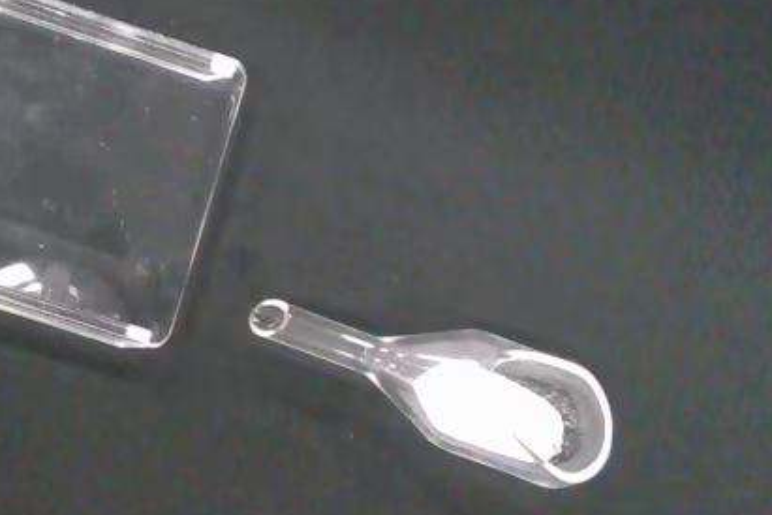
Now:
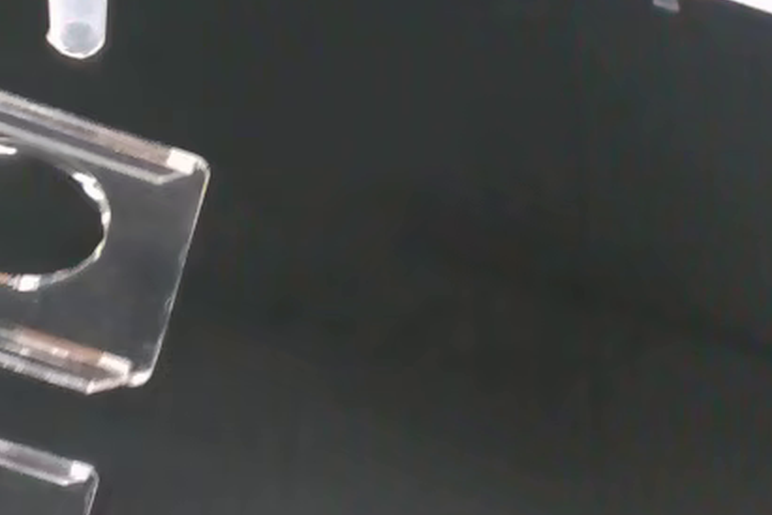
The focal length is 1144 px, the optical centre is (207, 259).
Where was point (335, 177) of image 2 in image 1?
out of view
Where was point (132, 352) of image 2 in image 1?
out of view
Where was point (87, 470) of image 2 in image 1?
[232, 65]
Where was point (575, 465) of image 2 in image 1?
out of view
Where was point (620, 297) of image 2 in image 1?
out of view
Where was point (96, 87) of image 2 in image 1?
out of view
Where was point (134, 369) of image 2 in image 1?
out of view
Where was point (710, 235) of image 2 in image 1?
out of view
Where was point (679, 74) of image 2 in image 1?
out of view
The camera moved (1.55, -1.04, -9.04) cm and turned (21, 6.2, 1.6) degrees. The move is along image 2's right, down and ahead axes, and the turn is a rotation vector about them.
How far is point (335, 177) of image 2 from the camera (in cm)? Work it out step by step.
Same point in image 1: out of view, so can't triangulate
Depth ≈ 59.5 cm
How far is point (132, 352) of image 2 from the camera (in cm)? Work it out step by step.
Same point in image 1: out of view, so can't triangulate
Depth ≈ 25.9 cm
